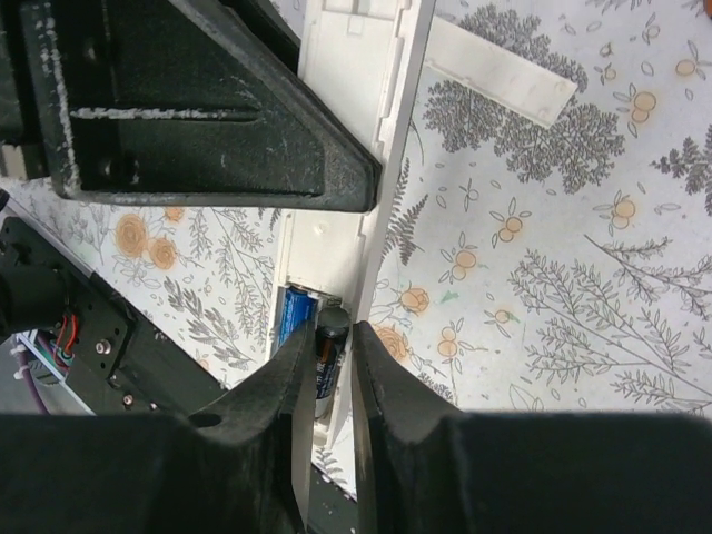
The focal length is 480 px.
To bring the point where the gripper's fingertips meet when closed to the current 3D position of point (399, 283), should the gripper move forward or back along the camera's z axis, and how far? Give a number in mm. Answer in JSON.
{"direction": "forward", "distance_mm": 186}

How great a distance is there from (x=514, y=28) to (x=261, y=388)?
11.45 inches

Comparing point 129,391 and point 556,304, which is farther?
point 129,391

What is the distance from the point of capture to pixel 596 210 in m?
0.288

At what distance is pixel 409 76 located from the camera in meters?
0.123

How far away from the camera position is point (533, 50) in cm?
29.5

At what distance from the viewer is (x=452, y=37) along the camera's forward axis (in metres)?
0.310

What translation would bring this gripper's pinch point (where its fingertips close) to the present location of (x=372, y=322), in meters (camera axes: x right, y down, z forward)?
(0.018, 0.019, 0.196)

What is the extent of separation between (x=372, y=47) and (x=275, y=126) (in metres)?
0.031

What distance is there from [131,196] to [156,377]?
1.129 ft

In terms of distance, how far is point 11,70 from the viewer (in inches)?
4.70

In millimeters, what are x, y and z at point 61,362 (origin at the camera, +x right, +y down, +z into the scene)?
(-300, 97, 474)

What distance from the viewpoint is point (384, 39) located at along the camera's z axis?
0.382 ft

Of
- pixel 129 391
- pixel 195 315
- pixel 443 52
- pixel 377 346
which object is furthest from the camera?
pixel 129 391

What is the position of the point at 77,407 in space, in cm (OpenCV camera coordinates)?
(-28.3, 14.3, 47.1)

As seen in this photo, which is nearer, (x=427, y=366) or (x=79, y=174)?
(x=79, y=174)

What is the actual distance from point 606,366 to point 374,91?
0.808 feet

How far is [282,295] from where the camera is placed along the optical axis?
0.500ft

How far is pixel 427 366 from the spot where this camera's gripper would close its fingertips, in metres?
0.197

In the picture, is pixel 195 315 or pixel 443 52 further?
pixel 195 315

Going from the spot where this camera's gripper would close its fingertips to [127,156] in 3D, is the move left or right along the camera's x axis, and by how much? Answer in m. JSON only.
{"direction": "left", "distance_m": 0.058}

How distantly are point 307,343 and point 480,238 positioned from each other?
8.58 inches

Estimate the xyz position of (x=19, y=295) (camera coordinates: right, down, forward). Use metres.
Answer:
(-0.294, 0.025, 0.404)

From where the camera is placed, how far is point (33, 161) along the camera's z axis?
123 millimetres

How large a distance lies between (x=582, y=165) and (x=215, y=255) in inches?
10.84

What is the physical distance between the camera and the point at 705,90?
265 millimetres

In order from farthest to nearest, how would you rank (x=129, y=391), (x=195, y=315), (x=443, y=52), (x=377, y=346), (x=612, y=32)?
(x=129, y=391) → (x=195, y=315) → (x=443, y=52) → (x=612, y=32) → (x=377, y=346)
